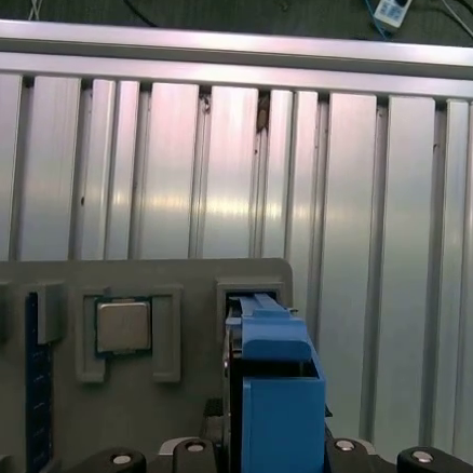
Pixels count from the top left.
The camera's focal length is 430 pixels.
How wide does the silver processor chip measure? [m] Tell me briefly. Looks like 0.033 meters.
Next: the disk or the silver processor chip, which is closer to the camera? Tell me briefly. The disk is closer to the camera.
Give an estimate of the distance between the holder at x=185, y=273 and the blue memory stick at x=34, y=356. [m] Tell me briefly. They're about 0.103 meters apart.
